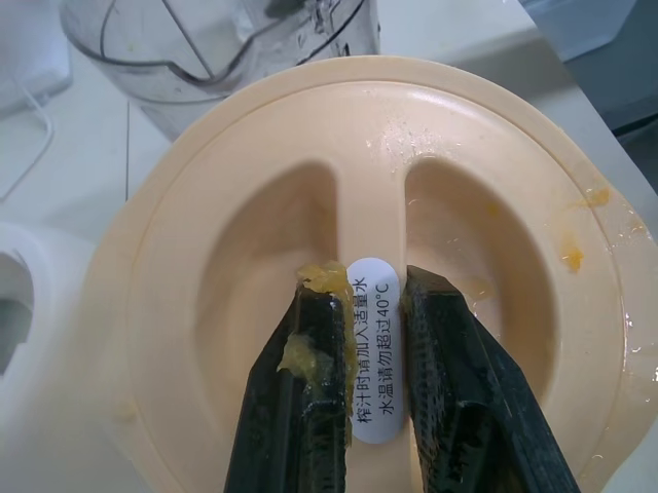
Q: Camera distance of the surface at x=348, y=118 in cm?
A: 10.6 cm
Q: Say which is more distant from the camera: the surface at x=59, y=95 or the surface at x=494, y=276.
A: the surface at x=59, y=95
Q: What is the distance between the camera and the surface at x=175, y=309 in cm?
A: 9.7 cm
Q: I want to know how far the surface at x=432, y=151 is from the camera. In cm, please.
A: 10.4 cm
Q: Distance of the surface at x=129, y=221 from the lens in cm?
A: 10.3 cm
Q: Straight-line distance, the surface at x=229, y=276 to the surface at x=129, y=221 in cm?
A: 2.9 cm
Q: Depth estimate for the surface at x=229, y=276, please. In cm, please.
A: 11.0 cm
